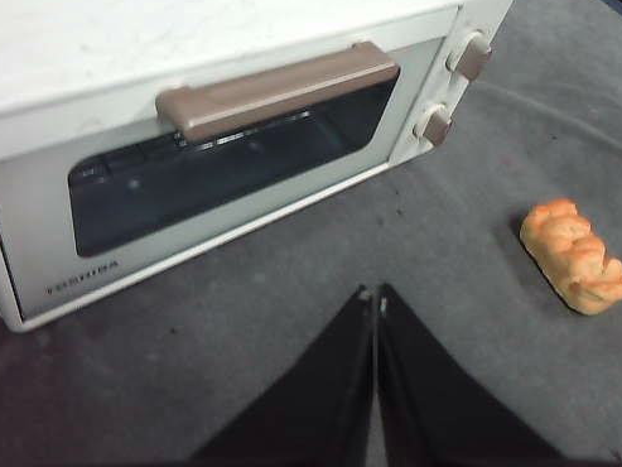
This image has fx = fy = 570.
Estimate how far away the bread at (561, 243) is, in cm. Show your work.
Actual size ≈ 10.6 cm
Edge pixels: (532, 207), (611, 306)
Size in the image = sqrt((611 - 532)^2 + (306 - 207)^2) = 127 px
Depth = focal length * actual size / size in the image = 570 * 10.6 / 127 = 47.6 cm
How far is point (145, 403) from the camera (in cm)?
35.3
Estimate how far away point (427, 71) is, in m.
0.429
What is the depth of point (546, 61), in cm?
78.0
